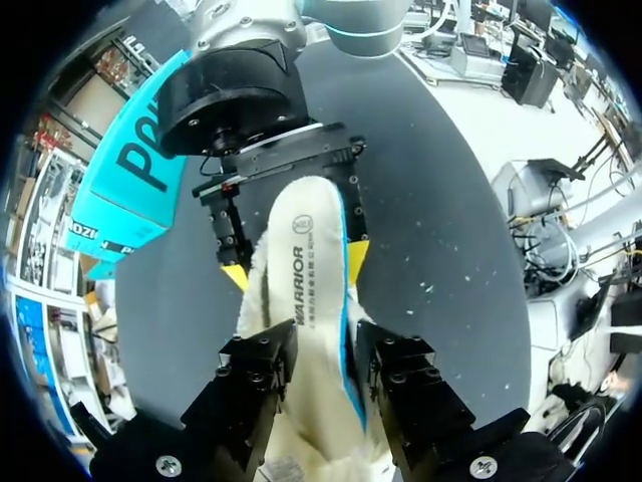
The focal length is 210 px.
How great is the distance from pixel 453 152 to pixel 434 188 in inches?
2.36

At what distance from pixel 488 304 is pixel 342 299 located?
14.0 centimetres

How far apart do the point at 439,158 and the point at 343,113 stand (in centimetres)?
13.1

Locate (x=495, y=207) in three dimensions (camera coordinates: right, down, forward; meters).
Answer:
(0.172, -0.041, 0.164)

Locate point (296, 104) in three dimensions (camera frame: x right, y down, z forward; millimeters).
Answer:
(-15, -71, 88)

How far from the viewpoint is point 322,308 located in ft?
0.405

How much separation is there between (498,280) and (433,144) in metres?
0.158

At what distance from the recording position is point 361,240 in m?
0.140

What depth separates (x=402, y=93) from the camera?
224mm

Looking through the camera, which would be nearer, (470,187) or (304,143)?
(304,143)

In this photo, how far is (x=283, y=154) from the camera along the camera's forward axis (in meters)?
0.118

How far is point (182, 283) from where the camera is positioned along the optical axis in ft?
0.734

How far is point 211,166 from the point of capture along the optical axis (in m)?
0.262

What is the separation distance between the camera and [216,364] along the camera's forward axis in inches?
7.42

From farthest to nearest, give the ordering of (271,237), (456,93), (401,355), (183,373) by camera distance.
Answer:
(456,93)
(183,373)
(271,237)
(401,355)

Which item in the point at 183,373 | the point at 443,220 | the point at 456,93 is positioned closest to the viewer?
the point at 443,220

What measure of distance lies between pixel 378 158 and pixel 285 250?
0.142 m

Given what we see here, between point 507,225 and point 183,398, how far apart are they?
1.470 feet

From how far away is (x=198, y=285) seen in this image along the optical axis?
21.7cm

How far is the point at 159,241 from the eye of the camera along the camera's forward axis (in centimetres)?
25.4

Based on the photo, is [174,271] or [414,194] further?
[174,271]

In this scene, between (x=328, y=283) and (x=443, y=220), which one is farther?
(x=443, y=220)

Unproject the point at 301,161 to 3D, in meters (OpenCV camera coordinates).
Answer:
(-0.016, -0.054, 0.126)
